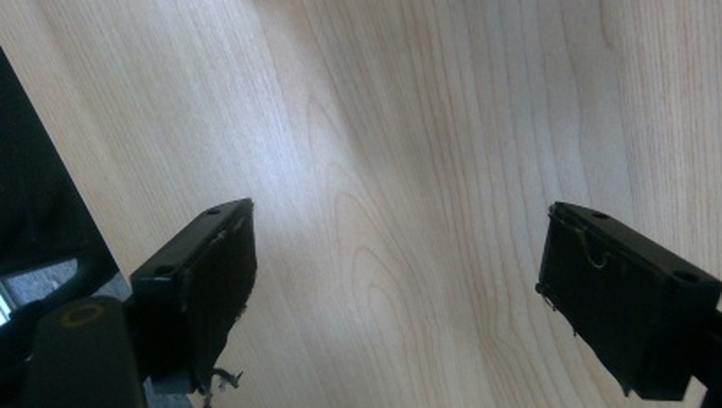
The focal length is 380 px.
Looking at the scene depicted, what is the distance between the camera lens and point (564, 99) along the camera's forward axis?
16.8 centimetres

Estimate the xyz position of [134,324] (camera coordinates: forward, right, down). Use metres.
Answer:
(0.065, -0.039, 0.021)

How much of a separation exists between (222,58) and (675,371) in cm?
18.1

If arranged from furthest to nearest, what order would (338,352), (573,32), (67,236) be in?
(67,236) > (338,352) > (573,32)

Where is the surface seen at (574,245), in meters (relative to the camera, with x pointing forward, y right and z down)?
(0.087, 0.049, 0.009)

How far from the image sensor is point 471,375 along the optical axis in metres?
0.212

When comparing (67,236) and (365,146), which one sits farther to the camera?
(67,236)

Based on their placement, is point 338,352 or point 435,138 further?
point 338,352

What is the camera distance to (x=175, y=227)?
0.629ft

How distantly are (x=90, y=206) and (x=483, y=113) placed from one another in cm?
19.6

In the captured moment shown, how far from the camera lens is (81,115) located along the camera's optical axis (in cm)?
17.8

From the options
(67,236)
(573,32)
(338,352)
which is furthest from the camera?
(67,236)

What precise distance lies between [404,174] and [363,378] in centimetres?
11.9

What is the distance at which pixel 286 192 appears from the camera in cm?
18.5

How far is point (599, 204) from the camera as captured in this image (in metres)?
0.182

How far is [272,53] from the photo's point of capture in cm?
16.7

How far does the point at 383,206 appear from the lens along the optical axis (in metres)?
0.185

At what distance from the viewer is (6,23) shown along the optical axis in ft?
0.548

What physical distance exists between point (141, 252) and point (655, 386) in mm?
210

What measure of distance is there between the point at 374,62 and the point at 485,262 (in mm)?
111

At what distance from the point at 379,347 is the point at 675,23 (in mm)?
201

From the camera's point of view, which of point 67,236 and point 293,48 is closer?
point 293,48

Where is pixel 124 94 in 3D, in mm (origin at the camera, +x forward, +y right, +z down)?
(174, -108, -50)
